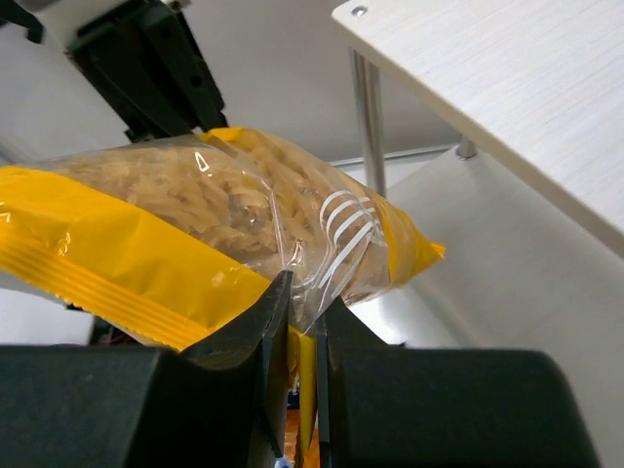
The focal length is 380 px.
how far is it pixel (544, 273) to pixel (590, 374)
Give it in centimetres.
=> roughly 11.7 centimetres
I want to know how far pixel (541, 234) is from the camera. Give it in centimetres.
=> roughly 48.2 centimetres
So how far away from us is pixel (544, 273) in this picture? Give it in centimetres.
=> roughly 45.6 centimetres
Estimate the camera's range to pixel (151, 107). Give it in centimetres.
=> roughly 24.0 centimetres
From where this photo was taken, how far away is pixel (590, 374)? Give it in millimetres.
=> roughly 394 millimetres
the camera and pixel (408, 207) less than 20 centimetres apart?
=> no
